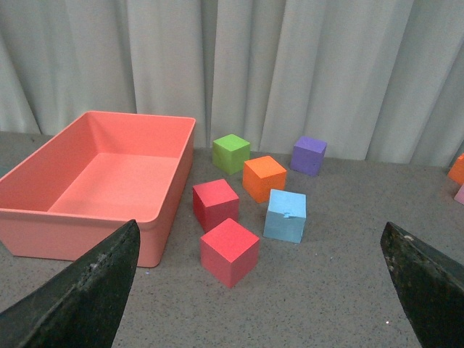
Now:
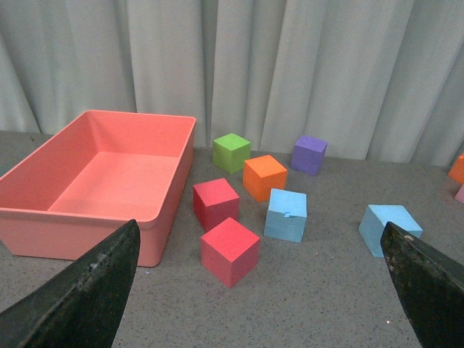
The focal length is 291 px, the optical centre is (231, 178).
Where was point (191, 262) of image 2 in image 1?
[191, 263]
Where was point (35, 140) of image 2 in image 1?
[36, 141]
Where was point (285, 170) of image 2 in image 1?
[284, 171]
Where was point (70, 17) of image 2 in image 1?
[70, 19]
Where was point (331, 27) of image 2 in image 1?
[331, 28]
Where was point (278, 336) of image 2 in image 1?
[277, 337]
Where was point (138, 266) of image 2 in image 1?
[138, 266]
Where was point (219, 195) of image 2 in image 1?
[218, 196]
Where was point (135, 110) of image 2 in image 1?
[135, 111]
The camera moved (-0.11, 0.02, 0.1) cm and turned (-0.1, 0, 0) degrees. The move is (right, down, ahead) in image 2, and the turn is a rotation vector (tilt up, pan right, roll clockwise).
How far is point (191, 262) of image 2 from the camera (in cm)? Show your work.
Match in image 1: (191, 263)
Lens distortion: small
Without the rotation = (191, 263) rotated by (0.1, 0, 0) degrees = (191, 262)
Parallax in x = 191 − 191 = 0 px, too small to triangulate
Estimated depth ≈ 42.9 cm
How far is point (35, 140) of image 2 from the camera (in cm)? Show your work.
Match in image 1: (36, 141)
Lens distortion: small
Without the rotation = (36, 141) rotated by (0.1, 0, 0) degrees = (36, 140)
Parallax in x = 36 − 35 = 1 px, too small to triangulate
Estimated depth ≈ 72.2 cm
